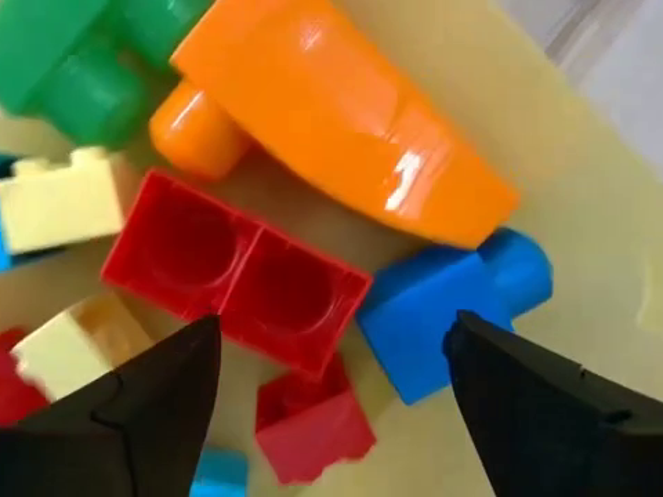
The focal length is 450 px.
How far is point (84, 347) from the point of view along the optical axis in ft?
0.399

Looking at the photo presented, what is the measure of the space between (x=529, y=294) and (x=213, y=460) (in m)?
0.116

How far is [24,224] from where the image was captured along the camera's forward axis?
112mm

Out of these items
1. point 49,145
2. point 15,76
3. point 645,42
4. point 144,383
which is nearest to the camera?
point 144,383

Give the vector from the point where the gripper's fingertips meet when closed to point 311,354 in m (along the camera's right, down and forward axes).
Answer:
(-0.006, 0.010, 0.017)

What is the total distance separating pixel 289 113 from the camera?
0.385 feet

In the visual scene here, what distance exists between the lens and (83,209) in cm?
11.4

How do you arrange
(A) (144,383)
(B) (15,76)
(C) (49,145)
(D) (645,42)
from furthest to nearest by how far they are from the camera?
(D) (645,42)
(C) (49,145)
(B) (15,76)
(A) (144,383)

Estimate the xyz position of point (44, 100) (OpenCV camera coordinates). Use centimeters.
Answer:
(-7.8, -4.1, 11.5)

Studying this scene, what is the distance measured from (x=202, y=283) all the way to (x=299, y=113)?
55mm

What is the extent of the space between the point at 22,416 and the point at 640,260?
0.212m

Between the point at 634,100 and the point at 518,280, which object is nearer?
the point at 518,280

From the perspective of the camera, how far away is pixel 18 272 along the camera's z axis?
146mm

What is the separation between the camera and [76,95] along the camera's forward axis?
0.115 m

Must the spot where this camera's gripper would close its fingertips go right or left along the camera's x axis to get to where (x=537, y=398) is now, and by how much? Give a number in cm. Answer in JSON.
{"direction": "right", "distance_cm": 3.3}

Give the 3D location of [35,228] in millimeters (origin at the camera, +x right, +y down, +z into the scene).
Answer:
(-80, -5, 113)

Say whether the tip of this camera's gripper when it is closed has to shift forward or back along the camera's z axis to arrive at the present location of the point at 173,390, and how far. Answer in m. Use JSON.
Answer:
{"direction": "back", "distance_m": 0.038}

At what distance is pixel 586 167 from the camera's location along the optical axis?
164 millimetres

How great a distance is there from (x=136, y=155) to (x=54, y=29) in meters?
0.039

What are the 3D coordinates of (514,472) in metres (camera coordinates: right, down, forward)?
(0.032, 0.040, 0.081)

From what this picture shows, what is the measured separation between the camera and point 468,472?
177 millimetres

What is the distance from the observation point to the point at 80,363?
0.400 feet

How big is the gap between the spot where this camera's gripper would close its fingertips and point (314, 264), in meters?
0.024

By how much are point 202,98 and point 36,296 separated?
0.311ft

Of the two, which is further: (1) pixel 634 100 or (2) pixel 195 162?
(1) pixel 634 100

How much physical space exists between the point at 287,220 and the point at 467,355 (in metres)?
0.079
